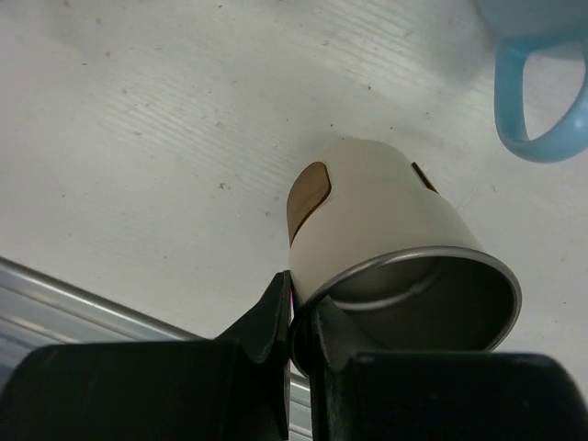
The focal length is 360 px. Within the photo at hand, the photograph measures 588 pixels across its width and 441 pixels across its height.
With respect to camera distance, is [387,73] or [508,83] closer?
[508,83]

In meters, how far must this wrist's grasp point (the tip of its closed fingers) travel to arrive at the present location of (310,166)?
0.06

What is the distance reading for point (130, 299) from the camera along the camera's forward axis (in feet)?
0.83

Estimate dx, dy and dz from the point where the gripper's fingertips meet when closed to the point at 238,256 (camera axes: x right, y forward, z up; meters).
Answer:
(-0.039, 0.084, -0.002)

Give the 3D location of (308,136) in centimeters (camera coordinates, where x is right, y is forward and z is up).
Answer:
(0.4, 20.1, 5.0)

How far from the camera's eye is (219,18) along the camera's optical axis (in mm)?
182

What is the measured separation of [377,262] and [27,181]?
232 mm

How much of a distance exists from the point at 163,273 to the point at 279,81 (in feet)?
0.47

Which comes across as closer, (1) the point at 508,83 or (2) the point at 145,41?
(1) the point at 508,83

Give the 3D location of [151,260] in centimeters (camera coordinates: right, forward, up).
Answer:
(-10.0, 24.0, -2.3)

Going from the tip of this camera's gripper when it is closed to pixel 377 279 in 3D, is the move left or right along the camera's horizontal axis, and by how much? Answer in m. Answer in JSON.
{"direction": "right", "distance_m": 0.036}

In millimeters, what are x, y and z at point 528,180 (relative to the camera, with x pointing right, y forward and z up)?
(127, 200, 26)

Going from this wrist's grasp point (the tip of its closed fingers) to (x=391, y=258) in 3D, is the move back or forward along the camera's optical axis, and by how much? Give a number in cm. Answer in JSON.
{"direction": "back", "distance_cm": 4.7}

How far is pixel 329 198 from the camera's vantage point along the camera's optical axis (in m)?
0.14

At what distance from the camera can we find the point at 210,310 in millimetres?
251

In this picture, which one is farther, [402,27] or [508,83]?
[402,27]

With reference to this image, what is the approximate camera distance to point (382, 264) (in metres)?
0.10

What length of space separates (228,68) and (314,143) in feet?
0.20

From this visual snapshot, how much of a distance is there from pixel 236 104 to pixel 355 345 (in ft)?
0.61

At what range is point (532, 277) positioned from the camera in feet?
0.73

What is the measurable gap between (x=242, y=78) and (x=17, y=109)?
135 mm

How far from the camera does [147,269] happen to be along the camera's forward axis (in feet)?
0.80

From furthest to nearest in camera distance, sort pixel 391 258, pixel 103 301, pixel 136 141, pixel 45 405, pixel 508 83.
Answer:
pixel 103 301
pixel 136 141
pixel 508 83
pixel 391 258
pixel 45 405

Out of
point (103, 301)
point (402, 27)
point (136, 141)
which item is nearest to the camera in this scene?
point (402, 27)

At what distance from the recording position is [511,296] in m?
0.12

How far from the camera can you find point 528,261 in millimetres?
219

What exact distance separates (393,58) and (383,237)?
0.382 feet
